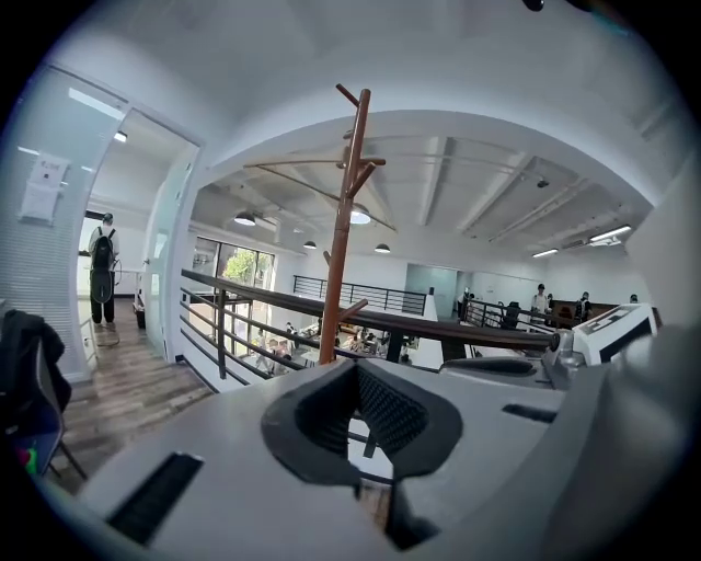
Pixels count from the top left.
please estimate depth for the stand about 35 centimetres
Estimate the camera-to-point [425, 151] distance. about 251 centimetres
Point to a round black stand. I can't answer that: there isn't a round black stand in the photo.
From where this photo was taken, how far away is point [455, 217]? about 465 centimetres
